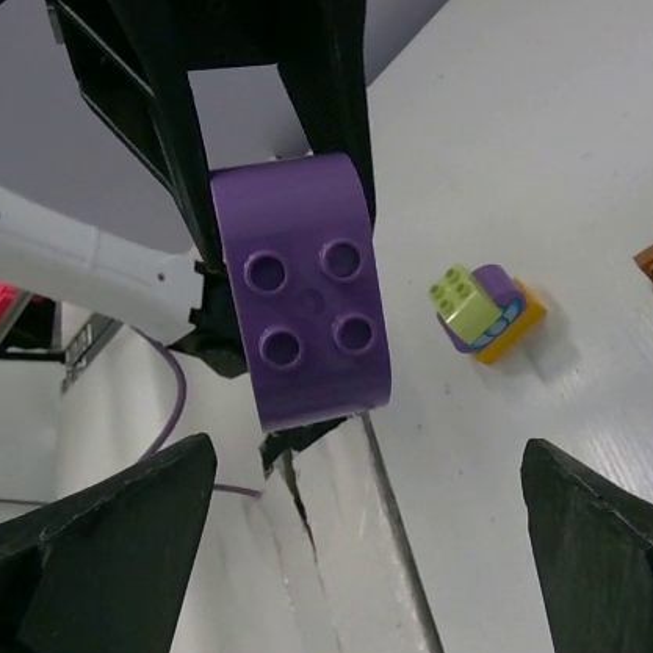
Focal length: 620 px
Q1. So that the arms' paths don't cross, which object should the right-hand arm in the image handle, the purple lego at x=293, y=216 or the yellow-green brick at x=464, y=304?
A1. the yellow-green brick

Q2. If the image were flipped horizontally, which would be further left, the yellow-green brick at x=464, y=304 or the purple lego at x=293, y=216?
A2. the yellow-green brick

Q3. With view-space z negative in front of the camera, would the purple lego at x=293, y=216 or the yellow-green brick at x=464, y=304 have a z of greater magnitude? Answer the purple lego at x=293, y=216 or the yellow-green brick at x=464, y=304.
A3. the yellow-green brick

